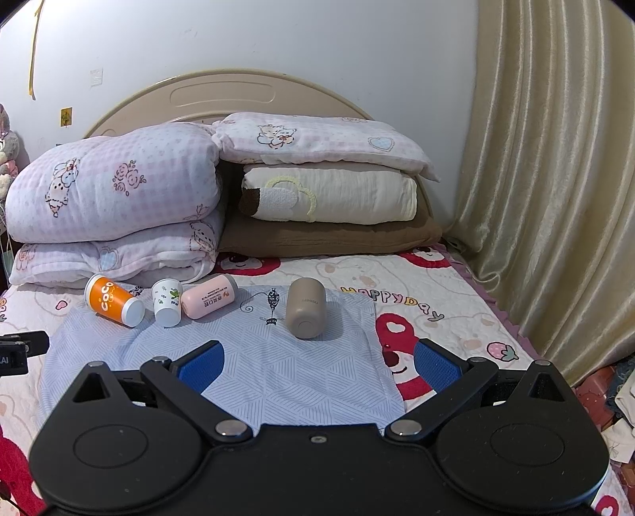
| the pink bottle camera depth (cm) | 54.8 |
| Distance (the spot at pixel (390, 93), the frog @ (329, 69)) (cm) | not in view |
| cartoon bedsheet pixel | (401, 302) |
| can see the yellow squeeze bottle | no |
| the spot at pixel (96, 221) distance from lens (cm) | 53.0 |
